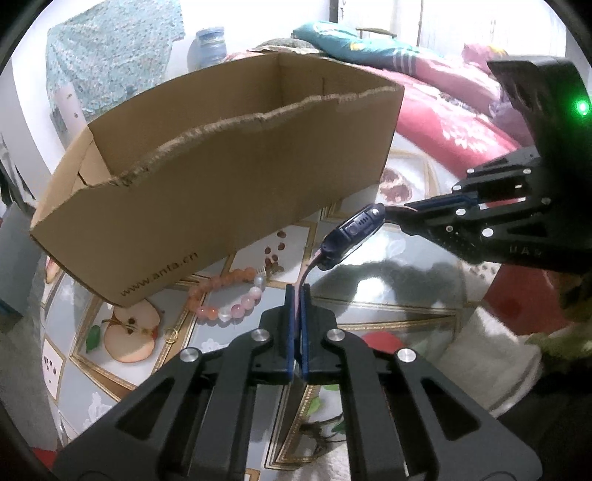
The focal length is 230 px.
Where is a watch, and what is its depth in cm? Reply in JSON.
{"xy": [352, 231], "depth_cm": 12.6}
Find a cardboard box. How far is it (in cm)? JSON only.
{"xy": [229, 192], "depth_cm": 14.0}
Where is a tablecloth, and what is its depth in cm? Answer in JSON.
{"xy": [389, 292], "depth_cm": 16.3}
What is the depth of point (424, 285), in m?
0.165
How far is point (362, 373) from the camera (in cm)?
5.8
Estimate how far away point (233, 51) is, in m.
1.539
